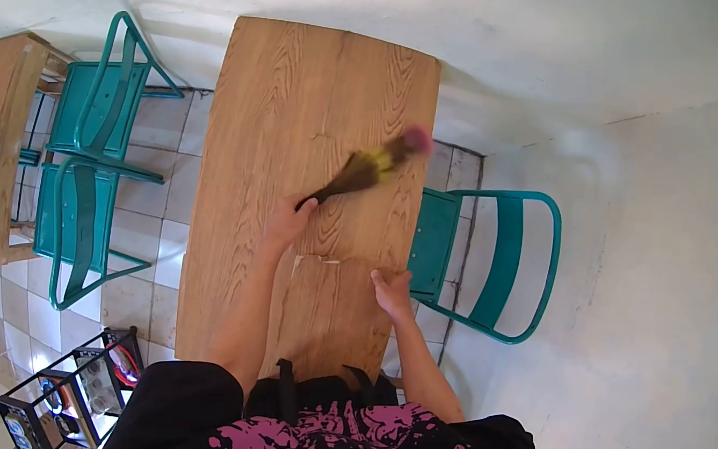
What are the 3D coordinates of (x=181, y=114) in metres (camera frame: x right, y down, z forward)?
(-0.757, -0.494, 1.231)

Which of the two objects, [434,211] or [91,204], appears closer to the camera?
[91,204]

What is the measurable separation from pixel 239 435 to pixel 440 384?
307 millimetres

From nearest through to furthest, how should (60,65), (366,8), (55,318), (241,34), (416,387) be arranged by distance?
(416,387) < (366,8) < (241,34) < (60,65) < (55,318)

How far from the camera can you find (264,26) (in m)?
0.634

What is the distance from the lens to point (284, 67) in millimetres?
647

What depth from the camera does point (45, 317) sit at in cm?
113.0

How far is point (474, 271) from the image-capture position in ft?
4.447

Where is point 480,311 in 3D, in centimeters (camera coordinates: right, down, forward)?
(32.7, 22.4, 81.3)

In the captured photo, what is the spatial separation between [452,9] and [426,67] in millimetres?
201

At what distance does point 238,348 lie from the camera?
399 mm

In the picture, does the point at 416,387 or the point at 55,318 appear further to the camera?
the point at 55,318

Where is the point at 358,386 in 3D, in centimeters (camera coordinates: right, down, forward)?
(0.6, 29.3, 54.8)

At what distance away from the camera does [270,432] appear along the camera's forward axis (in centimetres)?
28.5

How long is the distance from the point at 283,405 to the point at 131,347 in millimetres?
1216

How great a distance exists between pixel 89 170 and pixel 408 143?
79.9 centimetres

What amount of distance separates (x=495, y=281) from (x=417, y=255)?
26.9 cm

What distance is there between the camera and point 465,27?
0.549 metres

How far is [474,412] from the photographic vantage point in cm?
103.5

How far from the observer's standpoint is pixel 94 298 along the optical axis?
1.181 meters

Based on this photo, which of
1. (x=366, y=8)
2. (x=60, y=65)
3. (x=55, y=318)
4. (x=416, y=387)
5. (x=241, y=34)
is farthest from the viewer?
(x=55, y=318)

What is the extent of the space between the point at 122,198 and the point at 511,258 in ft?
5.033

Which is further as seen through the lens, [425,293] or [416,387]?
[425,293]
